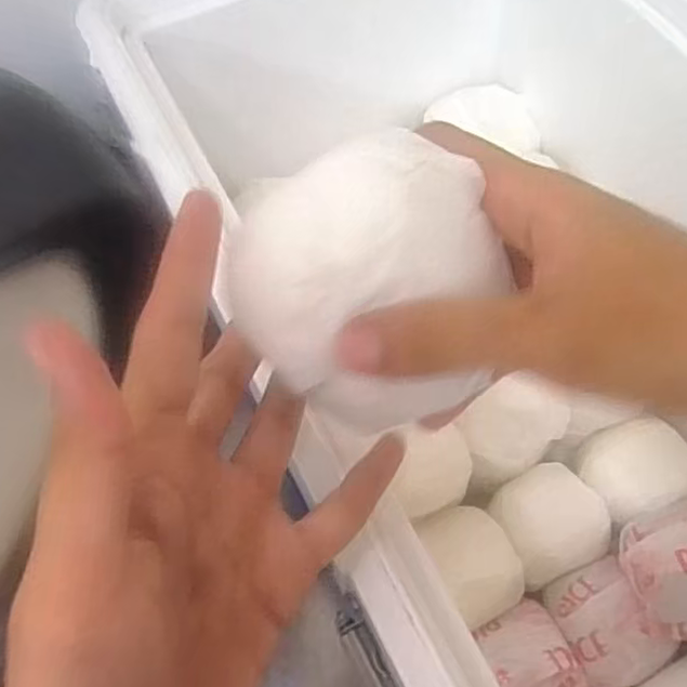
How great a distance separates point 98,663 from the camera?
0.134m

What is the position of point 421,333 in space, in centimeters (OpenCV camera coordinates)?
(2.0, -0.2, 17.6)

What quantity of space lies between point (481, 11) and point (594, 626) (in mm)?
435

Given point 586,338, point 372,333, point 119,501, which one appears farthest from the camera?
point 372,333

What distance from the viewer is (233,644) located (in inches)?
7.14

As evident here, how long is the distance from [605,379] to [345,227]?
77 mm

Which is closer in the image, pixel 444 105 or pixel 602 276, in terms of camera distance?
pixel 602 276

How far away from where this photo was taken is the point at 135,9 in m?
0.408

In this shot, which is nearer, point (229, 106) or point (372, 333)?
point (372, 333)

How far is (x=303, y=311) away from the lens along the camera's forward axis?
7.69 inches

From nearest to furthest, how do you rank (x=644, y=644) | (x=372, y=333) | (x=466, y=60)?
(x=372, y=333) → (x=644, y=644) → (x=466, y=60)

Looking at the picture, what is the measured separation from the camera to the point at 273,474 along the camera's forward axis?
212mm

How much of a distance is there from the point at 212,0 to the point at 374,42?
12.4 cm

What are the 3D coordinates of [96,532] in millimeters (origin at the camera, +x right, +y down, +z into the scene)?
(-50, 38, 139)

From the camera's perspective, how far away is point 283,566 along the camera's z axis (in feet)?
0.633

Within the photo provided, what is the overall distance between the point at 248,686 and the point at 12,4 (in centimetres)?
39.1

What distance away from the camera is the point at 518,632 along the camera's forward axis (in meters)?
0.424

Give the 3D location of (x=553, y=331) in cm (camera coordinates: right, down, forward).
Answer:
(5.2, -0.3, 16.6)

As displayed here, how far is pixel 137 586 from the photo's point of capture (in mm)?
145

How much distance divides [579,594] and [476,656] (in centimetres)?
23.7

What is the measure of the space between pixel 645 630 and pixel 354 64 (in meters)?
0.435

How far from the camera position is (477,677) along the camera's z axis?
222mm

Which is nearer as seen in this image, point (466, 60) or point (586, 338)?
point (586, 338)
